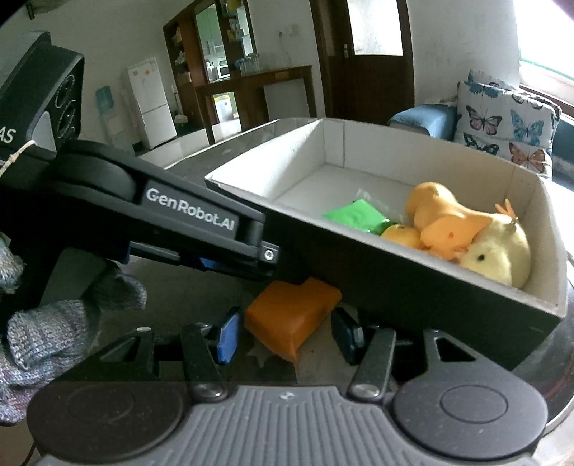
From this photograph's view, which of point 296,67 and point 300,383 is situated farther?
point 296,67

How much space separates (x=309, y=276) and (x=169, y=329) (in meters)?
0.119

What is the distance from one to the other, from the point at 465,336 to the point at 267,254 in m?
0.125

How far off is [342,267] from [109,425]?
0.147 metres

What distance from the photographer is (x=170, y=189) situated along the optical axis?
3.13 inches

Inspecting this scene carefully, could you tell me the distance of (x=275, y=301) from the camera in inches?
6.62

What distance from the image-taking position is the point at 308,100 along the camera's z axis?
2232mm

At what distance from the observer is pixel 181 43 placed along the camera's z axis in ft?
10.038

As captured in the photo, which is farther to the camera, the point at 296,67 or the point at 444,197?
the point at 296,67

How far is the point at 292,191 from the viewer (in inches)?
12.36

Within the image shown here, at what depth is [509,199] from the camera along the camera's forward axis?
20.5 cm

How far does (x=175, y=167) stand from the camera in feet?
1.620

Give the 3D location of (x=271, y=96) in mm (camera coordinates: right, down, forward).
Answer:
(-159, -1615, 2511)

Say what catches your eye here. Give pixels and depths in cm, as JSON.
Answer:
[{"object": "cardboard box", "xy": [376, 258], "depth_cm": 13.7}, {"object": "fuzzy yellow plush chick", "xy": [494, 251], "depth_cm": 13.6}]

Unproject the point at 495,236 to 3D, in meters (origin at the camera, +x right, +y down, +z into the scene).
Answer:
(0.143, -0.008, 0.142)

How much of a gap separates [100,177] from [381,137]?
293 millimetres

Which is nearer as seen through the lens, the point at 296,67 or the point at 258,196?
the point at 258,196

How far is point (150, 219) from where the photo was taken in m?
0.074
